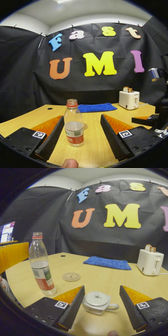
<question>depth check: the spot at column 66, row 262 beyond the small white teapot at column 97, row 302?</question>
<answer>Yes</answer>
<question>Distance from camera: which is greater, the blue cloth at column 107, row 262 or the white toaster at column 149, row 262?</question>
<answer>The blue cloth</answer>
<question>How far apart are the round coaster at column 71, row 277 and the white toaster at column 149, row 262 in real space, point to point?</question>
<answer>Around 443 millimetres</answer>
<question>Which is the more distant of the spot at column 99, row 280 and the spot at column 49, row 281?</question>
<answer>The spot at column 99, row 280</answer>
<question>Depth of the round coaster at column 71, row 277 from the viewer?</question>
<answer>Around 354 millimetres</answer>
